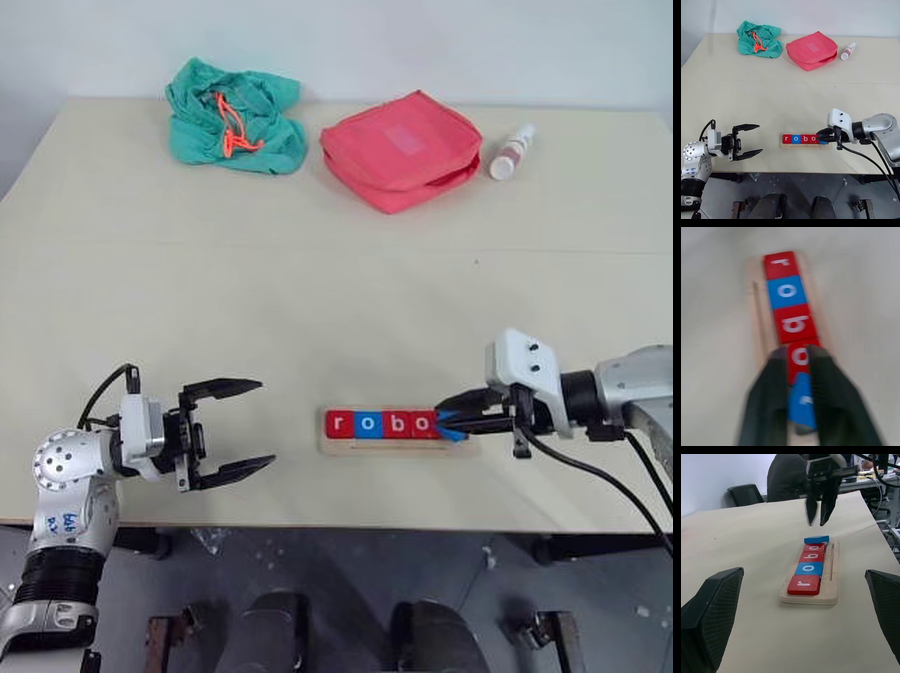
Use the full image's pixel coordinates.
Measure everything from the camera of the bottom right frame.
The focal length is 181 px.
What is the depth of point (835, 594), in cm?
18.0
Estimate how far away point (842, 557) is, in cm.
26.1
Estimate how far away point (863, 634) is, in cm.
12.8
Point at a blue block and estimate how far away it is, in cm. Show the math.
Position in the image: (817, 538)
Edges: (804, 540), (829, 539)
Apparent size = √((829 − 804)² + (540 − 539)²) = 25 px
Physical size ≈ 4.0 cm
Depth = focal length × physical size ÷ apparent size = 181 × 4.0 ÷ 25 = 29.0 cm
